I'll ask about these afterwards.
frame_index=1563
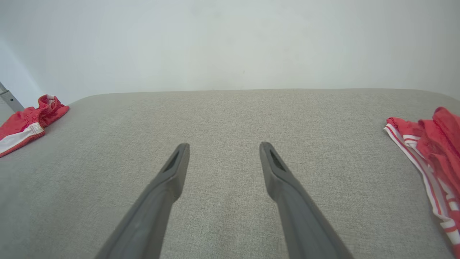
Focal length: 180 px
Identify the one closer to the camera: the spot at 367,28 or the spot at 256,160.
The spot at 256,160, I think.
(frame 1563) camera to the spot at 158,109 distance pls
Somewhere near 15.4 inches.
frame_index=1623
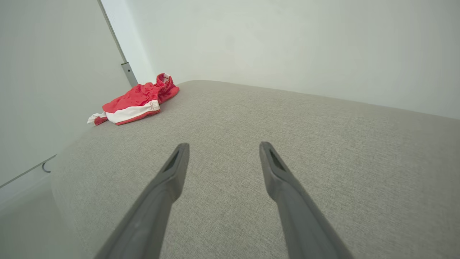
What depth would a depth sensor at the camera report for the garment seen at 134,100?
Maybe 17.8 inches.
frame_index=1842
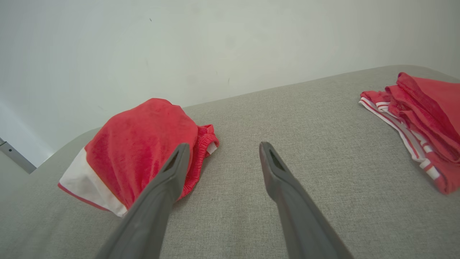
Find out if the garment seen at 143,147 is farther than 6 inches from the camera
yes
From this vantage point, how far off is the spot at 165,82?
The depth is 25.0 inches.
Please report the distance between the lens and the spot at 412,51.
Roughly 18.7 inches from the viewpoint.
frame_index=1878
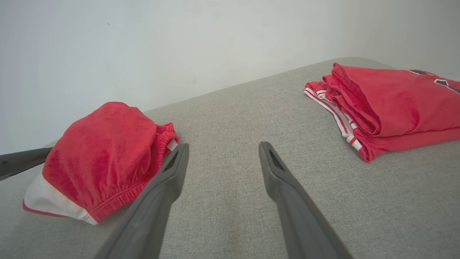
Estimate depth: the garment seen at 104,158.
Approximately 8.3 inches.
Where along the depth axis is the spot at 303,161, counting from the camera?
8.2 inches.
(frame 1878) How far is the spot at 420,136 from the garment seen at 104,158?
That's roughly 14.3 inches.
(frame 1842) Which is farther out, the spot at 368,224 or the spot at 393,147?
It's the spot at 393,147.
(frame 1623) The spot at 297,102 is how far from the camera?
Depth: 14.1 inches.
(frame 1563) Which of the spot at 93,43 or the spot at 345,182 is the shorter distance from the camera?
Should be the spot at 345,182.
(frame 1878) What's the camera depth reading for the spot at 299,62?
Maybe 22.9 inches.
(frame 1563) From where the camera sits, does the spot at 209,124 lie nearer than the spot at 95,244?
no
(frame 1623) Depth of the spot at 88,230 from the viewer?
It's about 9.1 inches away.
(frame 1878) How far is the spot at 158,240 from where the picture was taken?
Depth: 2.6 inches.
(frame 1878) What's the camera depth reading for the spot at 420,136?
The camera is 7.1 inches from the spot at 420,136.
